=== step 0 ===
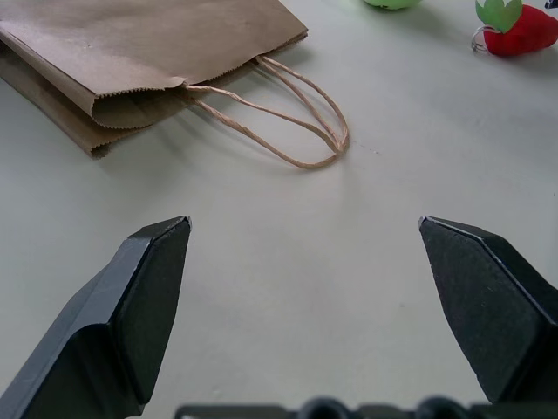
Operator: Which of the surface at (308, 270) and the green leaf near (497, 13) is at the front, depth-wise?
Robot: surface at (308, 270)
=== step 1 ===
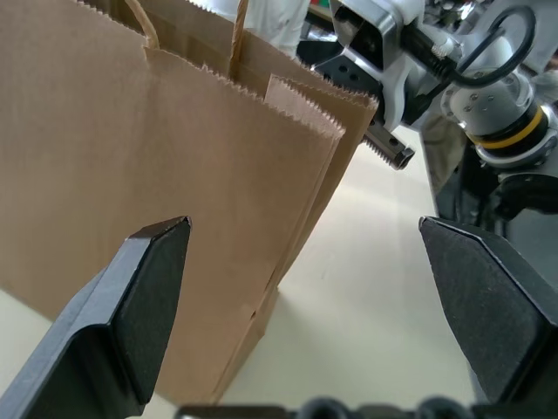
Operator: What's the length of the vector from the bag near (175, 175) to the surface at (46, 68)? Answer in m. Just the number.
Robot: 0.067
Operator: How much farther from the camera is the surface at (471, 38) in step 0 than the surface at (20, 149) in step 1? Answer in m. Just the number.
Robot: 0.177
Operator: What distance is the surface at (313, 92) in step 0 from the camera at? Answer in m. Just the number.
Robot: 0.238
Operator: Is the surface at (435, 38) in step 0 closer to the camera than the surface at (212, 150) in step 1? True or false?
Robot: False.
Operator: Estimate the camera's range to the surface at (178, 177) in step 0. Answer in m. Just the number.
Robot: 0.176
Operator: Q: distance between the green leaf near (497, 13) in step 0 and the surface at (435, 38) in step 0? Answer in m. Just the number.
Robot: 0.055
